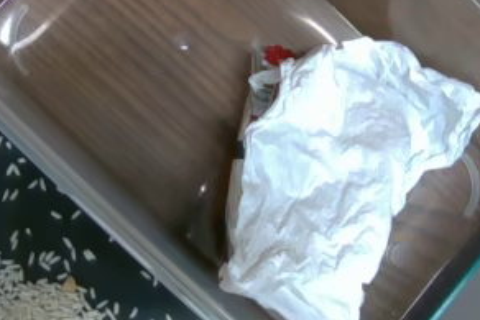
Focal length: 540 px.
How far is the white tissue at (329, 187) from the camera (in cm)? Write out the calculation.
Physical size: about 8.0 cm
Edge pixels: (243, 142), (392, 220)
Apparent size = sqrt((392 - 243)^2 + (220 - 142)^2) = 168 px
Depth = focal length * physical size / apparent size = 540 * 8.0 / 168 = 25.7 cm
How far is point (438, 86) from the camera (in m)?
0.291
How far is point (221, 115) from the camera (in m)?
0.307
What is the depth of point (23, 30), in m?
0.293
